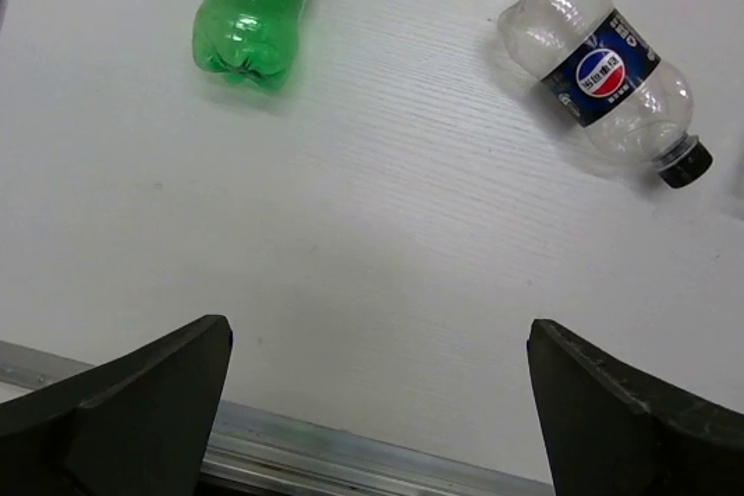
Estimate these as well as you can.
Query: How far to go forward till I'm level with the blue-and-red label, in centimeters?
Result: 20.4
Query: Estimate the left/right move needed to align the gripper with the blue-and-red label. Give it in centimeters.
Result: right by 12.4
